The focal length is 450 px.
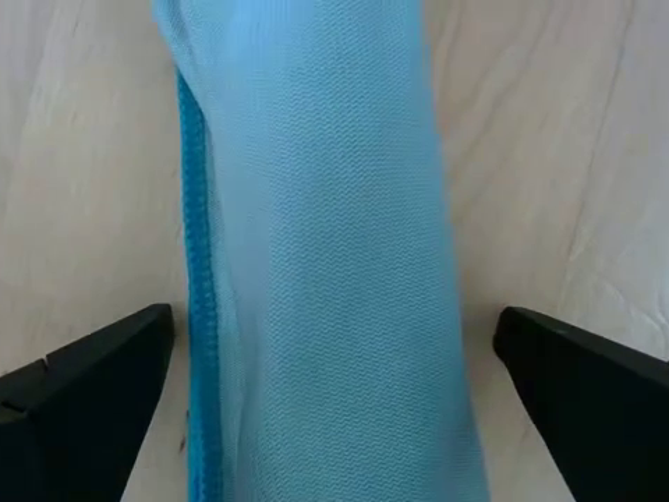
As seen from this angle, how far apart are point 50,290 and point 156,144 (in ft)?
0.14

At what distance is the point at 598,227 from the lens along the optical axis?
0.10 m

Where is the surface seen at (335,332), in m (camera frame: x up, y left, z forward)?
(-0.017, 0.000, 0.097)

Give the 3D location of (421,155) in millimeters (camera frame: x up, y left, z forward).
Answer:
(21, -19, 101)

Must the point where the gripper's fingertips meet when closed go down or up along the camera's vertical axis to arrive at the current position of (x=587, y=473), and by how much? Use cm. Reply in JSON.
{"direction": "down", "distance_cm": 2.0}

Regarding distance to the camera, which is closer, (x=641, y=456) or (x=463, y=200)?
(x=641, y=456)

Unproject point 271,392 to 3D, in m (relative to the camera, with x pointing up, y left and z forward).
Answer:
(-0.031, 0.014, 0.097)

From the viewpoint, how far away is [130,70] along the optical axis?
102mm

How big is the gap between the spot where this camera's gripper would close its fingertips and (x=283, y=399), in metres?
0.02

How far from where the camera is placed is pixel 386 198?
3.87 inches

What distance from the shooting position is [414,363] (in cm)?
9.9

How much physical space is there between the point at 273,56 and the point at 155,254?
5.1 centimetres

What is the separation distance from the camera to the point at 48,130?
0.10 metres

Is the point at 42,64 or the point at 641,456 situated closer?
the point at 641,456

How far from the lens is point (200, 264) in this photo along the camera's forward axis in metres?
0.10

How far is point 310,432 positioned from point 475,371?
3.9 cm

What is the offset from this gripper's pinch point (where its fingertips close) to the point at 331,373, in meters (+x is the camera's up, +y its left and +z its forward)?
(-0.006, 0.001, -0.013)

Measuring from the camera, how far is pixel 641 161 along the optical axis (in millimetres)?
104

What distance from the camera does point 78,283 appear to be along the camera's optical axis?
0.10 metres

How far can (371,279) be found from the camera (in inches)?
3.84

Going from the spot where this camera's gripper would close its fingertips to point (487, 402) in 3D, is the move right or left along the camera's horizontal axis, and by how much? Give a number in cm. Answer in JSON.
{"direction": "right", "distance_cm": 3.3}

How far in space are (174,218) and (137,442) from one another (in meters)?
0.05

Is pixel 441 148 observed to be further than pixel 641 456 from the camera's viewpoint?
Yes

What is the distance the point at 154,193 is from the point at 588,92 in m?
0.10

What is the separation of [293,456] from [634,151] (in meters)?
0.10
